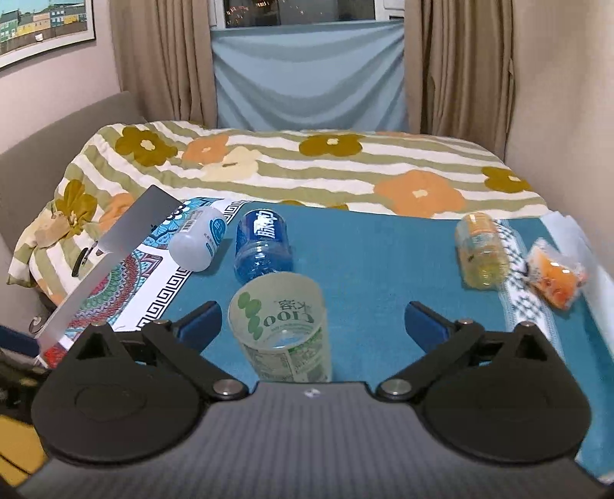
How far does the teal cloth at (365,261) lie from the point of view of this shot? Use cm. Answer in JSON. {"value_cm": 35.4}
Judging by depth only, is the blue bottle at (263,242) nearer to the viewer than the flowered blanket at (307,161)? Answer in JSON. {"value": true}
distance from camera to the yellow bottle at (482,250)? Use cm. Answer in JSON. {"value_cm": 27.5}
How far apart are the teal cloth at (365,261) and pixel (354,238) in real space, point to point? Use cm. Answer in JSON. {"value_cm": 5.1}
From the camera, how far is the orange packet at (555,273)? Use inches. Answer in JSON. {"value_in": 9.4}
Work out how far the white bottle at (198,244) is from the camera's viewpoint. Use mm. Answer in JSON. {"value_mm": 331}
